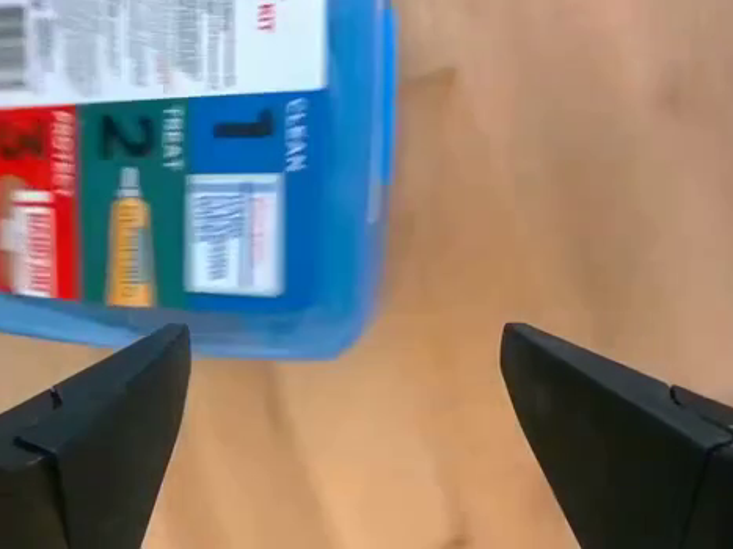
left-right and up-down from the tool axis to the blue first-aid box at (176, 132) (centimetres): left 5.1, then up 3.9
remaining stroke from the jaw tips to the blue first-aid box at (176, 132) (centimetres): 6.2
